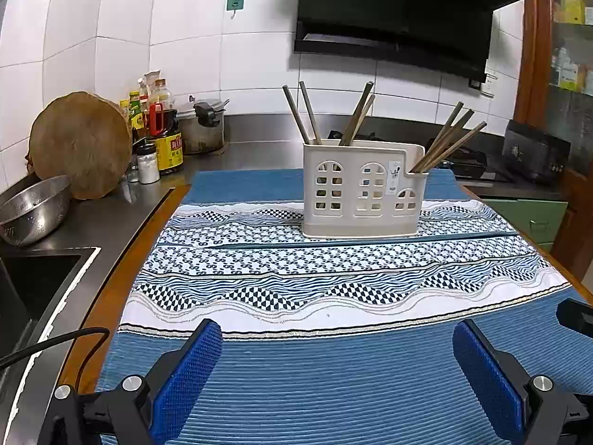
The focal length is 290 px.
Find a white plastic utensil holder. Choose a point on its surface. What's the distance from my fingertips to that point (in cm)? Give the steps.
Where the fingertips would meet: at (336, 315), depth ≈ 13.1 cm
White plastic utensil holder: at (361, 189), depth ≈ 41.6 cm
Forward = object depth − fingertip depth = 41.6 − 13.1 = 28.5 cm
Right of the fingertips ≈ 3.5 cm
Down from the fingertips ≈ -10.8 cm
Distance = √(forward² + right² + down²) = √(28.5² + 3.5² + (-10.8)²) = 30.7 cm
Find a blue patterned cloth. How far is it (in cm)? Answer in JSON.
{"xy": [337, 421], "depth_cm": 20.9}
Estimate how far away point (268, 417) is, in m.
0.206
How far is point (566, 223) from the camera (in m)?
1.045
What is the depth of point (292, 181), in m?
0.645
